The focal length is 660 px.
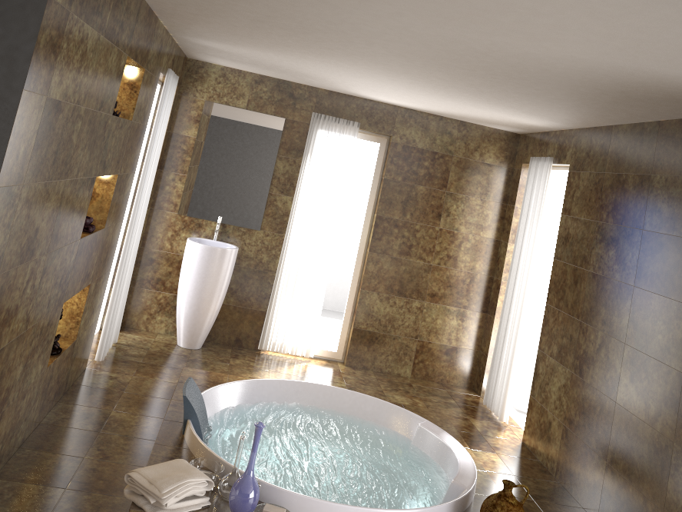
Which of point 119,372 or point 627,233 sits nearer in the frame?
point 627,233

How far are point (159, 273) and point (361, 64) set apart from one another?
116 inches

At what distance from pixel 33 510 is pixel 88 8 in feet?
7.32

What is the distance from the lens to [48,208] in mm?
3086

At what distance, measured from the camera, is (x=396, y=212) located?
6477 millimetres

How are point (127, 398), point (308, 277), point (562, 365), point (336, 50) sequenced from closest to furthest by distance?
1. point (336, 50)
2. point (127, 398)
3. point (562, 365)
4. point (308, 277)

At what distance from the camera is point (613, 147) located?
4719 millimetres

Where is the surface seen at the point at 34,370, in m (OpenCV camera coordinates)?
(-1.57, 0.56, 3.70)

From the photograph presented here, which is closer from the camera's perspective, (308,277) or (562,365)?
(562,365)

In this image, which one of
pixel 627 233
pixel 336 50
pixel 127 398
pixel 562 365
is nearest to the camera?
pixel 336 50

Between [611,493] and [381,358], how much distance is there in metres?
2.66

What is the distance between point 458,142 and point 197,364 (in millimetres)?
3092

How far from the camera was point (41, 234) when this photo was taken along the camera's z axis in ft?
10.2

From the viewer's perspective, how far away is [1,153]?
239 centimetres

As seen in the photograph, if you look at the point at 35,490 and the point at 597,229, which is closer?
the point at 35,490

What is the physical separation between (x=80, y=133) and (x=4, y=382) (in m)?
1.15

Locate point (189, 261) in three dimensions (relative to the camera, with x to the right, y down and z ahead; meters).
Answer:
(-1.31, 0.04, 5.93)

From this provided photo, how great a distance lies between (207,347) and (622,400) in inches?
137

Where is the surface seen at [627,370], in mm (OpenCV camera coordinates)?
(1755, 680, 4293)

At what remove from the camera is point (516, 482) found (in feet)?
15.8

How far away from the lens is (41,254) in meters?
3.21

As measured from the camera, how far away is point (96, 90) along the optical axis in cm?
330

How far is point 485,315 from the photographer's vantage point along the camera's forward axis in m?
6.72
